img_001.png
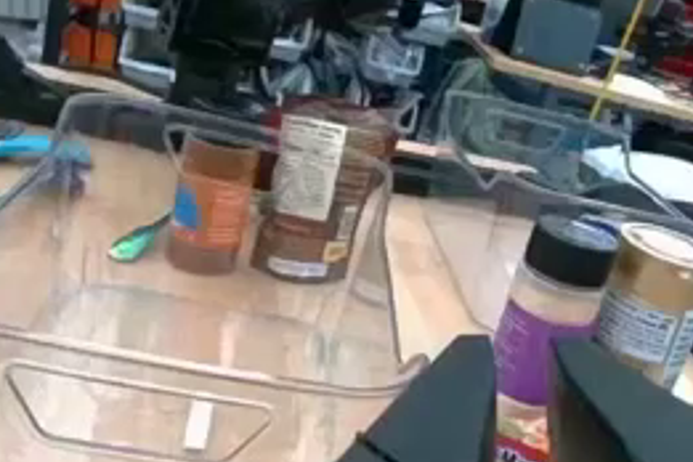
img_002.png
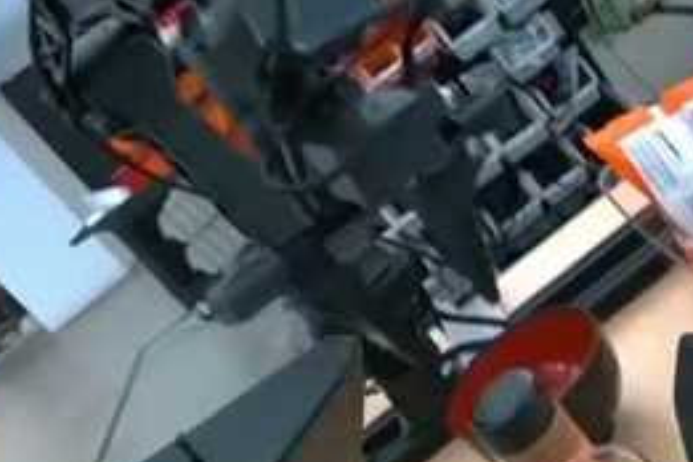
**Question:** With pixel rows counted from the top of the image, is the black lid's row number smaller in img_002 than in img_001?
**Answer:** no

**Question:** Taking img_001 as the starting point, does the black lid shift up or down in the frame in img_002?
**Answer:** down

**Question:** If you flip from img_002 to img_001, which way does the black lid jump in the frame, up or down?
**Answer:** up

